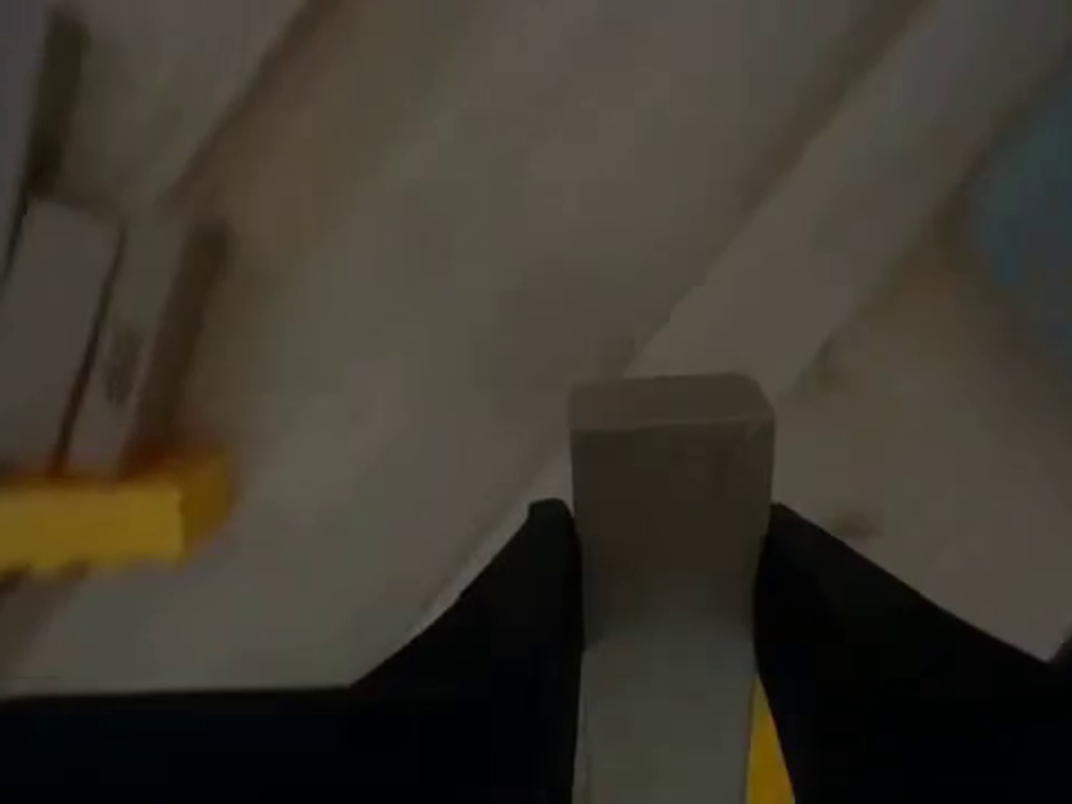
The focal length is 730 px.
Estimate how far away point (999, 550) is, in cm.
26.1
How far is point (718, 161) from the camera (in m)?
0.224
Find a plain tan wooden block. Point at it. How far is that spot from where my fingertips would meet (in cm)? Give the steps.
Where the fingertips would meet: at (670, 536), depth ≈ 11.0 cm
Plain tan wooden block: at (50, 304), depth ≈ 20.0 cm
Forward = object depth − fingertip depth = 20.0 − 11.0 = 9.0 cm
Right of the fingertips ≈ -16.5 cm
Down from the fingertips ≈ -4.8 cm
Distance = √(forward² + right² + down²) = √(9.0² + (-16.5)² + (-4.8)²) = 19.4 cm
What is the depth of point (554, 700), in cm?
7.4
